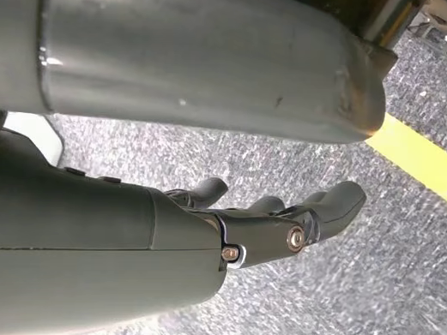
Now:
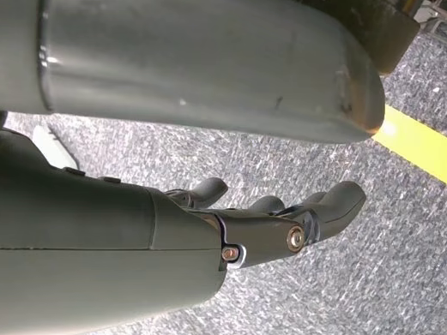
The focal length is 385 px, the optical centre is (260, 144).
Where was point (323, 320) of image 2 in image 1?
[298, 309]
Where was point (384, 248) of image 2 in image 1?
[362, 244]
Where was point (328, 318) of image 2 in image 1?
[303, 307]
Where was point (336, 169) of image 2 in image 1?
[321, 164]
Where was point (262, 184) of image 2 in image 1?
[248, 175]
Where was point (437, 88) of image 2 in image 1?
[423, 92]
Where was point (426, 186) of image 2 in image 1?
[406, 187]
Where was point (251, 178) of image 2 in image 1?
[237, 168]
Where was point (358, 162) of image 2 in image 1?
[342, 159]
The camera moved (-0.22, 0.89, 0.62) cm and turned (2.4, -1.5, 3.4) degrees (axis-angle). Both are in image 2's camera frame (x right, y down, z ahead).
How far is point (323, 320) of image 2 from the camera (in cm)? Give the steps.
Match in image 1: (298, 309)
Lens distortion: small
Without the rotation = (298, 309) rotated by (-2.4, 1.5, -3.4) degrees = (319, 326)
Shift in y = 326 - 320 = 6 px, too small to triangulate
Depth: about 42.3 cm
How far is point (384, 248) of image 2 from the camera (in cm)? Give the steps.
Match in image 1: (362, 244)
Lens distortion: small
Without the rotation = (362, 244) rotated by (-2.4, 1.5, -3.4) degrees = (380, 256)
Shift in y = 256 - 248 = 8 px, too small to triangulate
Depth: about 39.0 cm
